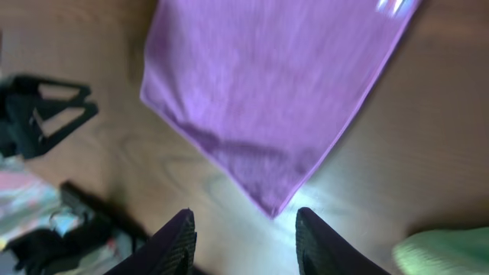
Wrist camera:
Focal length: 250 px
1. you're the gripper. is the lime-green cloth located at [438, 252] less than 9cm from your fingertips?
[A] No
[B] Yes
A
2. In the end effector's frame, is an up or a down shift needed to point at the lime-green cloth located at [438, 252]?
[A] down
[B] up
A
